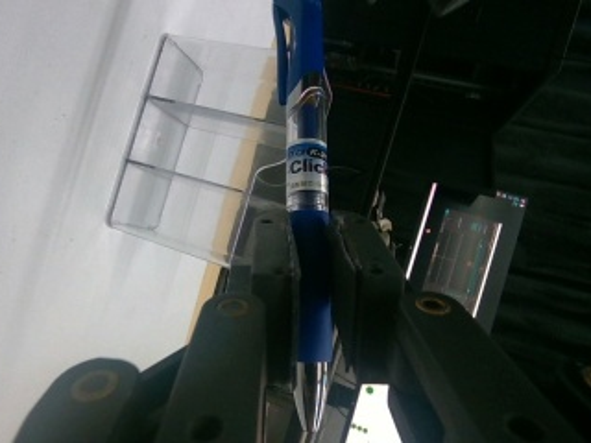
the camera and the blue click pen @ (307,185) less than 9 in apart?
Yes
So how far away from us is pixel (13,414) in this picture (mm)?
It's roughly 211 mm from the lens.
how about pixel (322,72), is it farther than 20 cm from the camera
No
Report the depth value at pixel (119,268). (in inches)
I'd estimate 10.5 in.
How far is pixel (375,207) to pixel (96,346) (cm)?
Roughly 116.7 cm in a straight line.
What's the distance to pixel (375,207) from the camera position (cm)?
That's 135.4 cm.
